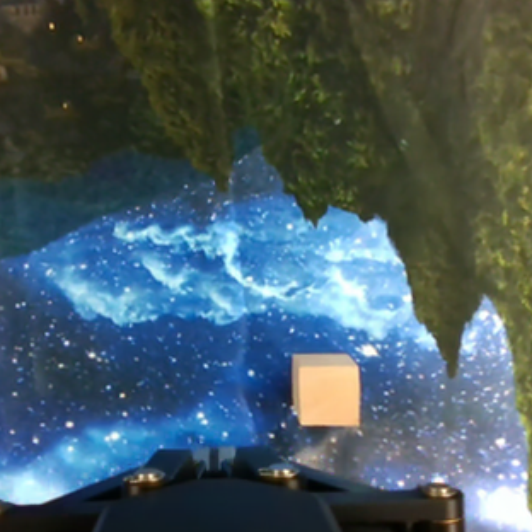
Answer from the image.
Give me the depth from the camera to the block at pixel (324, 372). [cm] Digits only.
37.3

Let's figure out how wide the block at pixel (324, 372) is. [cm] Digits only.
3.1

